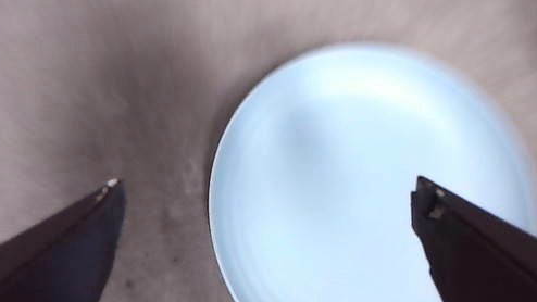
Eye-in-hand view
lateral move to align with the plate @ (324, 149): 3.6 centimetres to the right
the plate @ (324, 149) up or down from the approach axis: down
